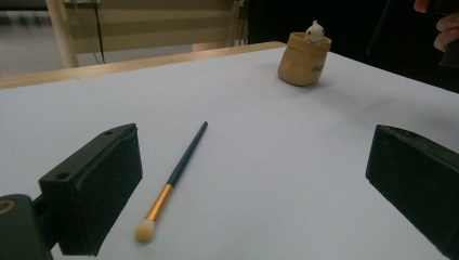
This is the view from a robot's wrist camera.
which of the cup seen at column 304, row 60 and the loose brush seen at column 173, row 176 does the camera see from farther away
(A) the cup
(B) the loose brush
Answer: (A)
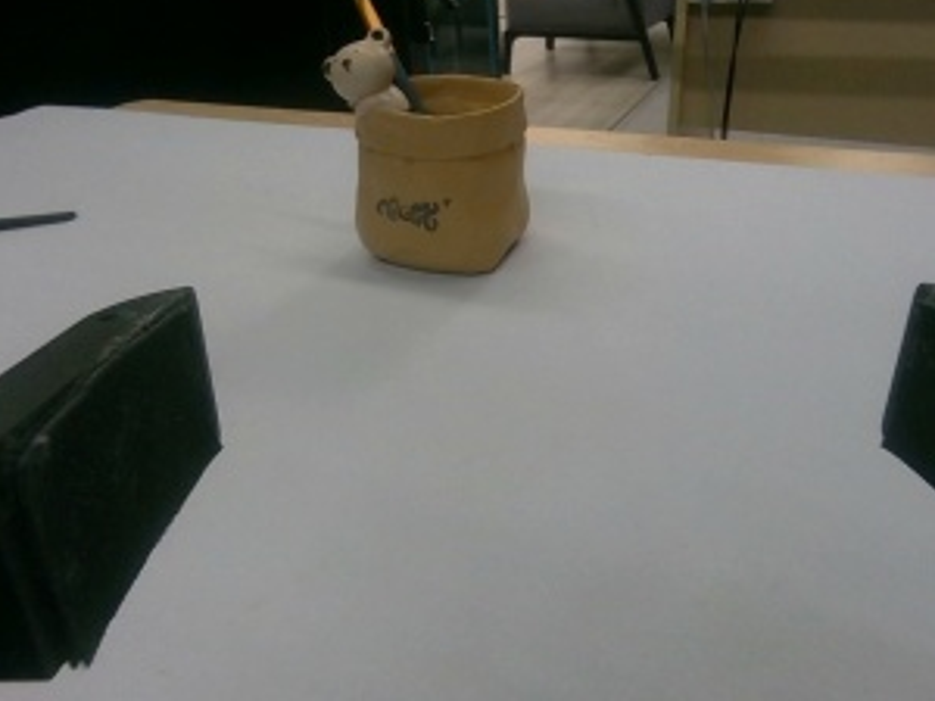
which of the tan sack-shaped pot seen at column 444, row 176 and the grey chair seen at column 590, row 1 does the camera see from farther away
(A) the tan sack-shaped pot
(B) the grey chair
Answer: (B)
